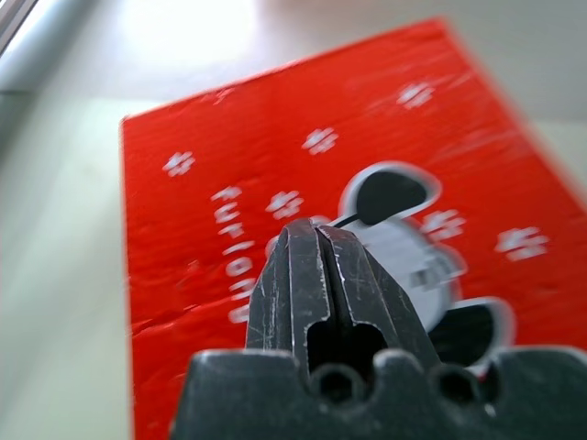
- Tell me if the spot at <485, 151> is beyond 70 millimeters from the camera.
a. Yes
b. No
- a
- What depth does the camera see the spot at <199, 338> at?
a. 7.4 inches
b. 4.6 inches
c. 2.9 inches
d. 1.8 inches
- b
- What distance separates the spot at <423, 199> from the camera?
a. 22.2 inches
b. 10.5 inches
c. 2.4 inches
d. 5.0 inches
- d
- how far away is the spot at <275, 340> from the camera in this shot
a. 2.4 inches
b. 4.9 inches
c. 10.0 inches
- a
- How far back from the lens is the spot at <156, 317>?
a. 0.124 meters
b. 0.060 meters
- a
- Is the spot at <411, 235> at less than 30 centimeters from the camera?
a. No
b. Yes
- b
